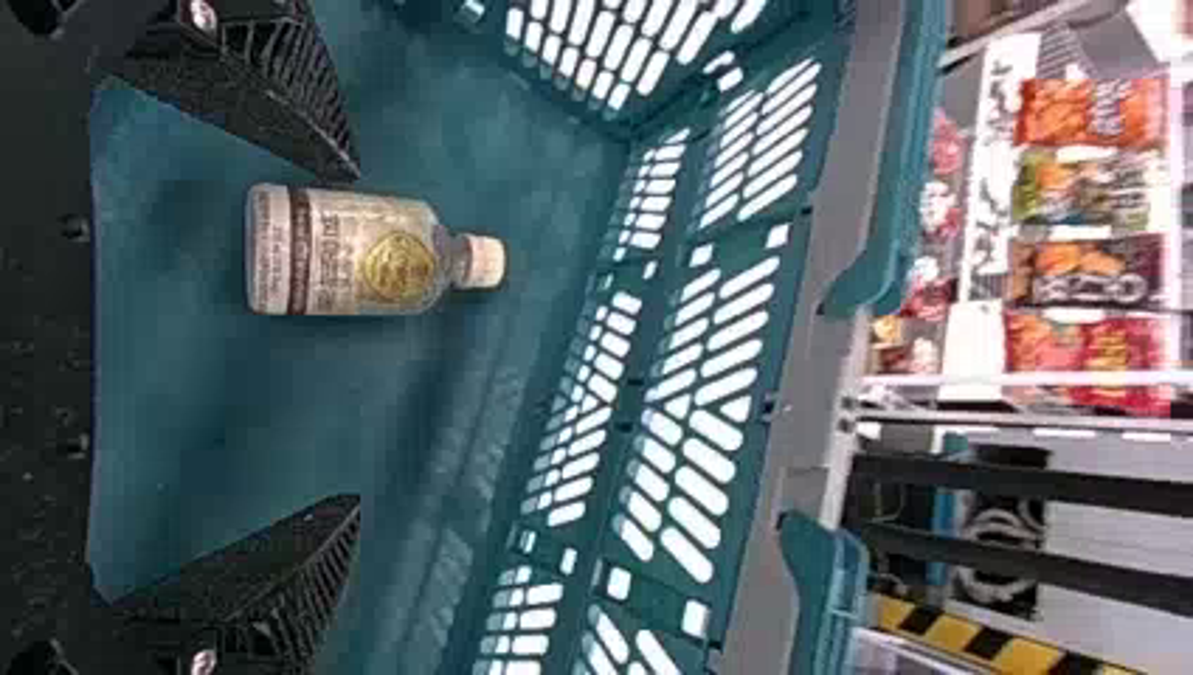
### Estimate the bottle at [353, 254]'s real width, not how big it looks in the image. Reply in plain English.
Approximately 5.9cm.

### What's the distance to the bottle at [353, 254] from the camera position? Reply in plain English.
That's 29.7cm.

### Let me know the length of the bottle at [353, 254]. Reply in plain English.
around 13.2cm

